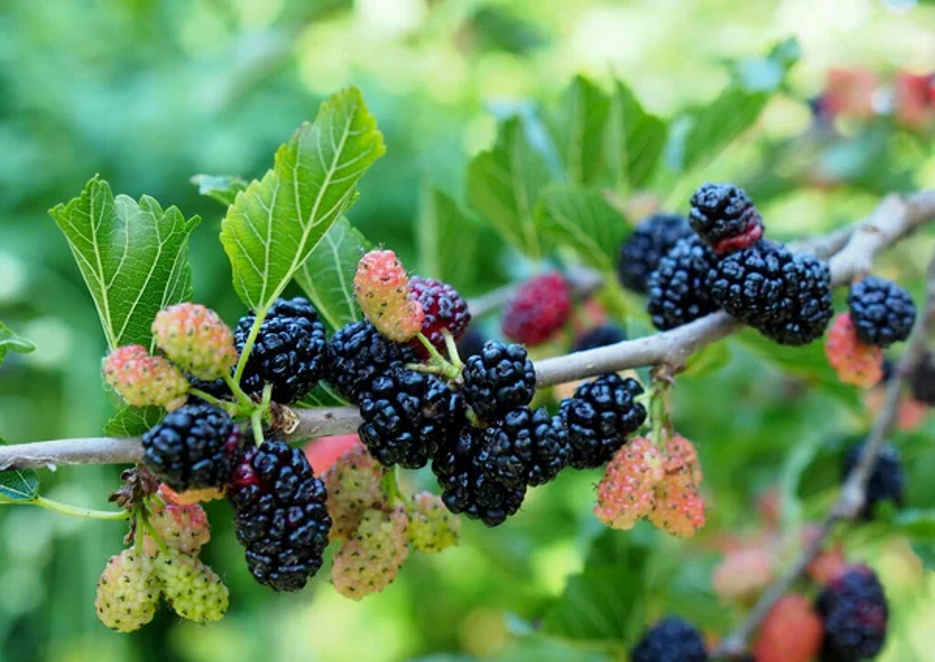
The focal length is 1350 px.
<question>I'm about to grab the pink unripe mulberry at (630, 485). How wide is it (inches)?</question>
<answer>About 0.3 inches across.</answer>
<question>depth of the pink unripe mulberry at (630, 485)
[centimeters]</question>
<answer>21.9 centimeters.</answer>
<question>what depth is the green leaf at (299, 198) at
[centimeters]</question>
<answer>20.7 centimeters or so.</answer>
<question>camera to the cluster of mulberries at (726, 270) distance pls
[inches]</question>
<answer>Somewhere near 9.1 inches.</answer>
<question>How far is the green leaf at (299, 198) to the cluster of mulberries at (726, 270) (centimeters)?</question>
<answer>7.5 centimeters</answer>
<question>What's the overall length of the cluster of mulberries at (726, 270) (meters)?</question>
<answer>It measures roughly 0.037 meters.</answer>
